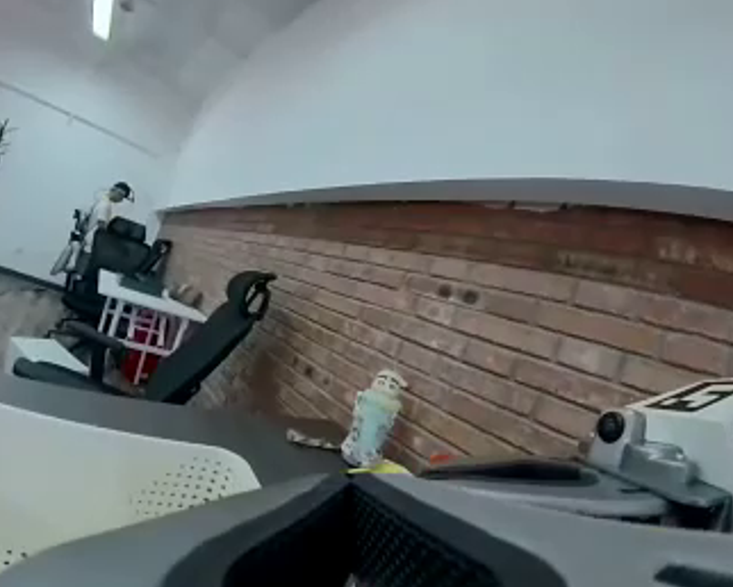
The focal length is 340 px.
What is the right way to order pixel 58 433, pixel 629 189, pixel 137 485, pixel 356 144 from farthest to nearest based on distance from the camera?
pixel 356 144 > pixel 629 189 > pixel 137 485 > pixel 58 433

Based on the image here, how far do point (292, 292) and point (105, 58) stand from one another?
464.8 cm

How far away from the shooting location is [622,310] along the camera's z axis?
0.56m

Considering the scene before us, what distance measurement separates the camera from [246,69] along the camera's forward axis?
2.77 m

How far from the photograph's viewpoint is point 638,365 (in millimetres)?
514

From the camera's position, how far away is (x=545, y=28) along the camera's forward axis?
2.238 feet

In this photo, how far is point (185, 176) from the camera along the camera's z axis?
305.2cm

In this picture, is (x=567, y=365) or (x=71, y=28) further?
(x=71, y=28)

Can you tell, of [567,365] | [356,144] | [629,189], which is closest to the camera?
[629,189]

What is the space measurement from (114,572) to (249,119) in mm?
2463

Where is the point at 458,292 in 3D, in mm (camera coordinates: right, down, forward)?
(221, -3, 816)

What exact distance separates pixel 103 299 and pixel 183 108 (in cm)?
319.2

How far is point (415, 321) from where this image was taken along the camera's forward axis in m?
0.88

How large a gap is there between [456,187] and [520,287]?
274 millimetres

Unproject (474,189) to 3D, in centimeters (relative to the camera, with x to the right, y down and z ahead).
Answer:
(25.0, -23.8, 76.5)

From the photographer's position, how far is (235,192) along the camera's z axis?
1748 mm

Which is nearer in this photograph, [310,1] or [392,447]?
[392,447]

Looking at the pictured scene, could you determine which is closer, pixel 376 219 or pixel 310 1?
pixel 376 219

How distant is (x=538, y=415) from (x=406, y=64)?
42.76 inches

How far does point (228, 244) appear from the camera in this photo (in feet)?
6.48

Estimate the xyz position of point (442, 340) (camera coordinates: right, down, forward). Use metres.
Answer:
(0.182, 0.110, 0.807)

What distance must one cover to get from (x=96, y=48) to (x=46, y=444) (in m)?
5.34

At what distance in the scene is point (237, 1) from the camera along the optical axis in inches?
90.16
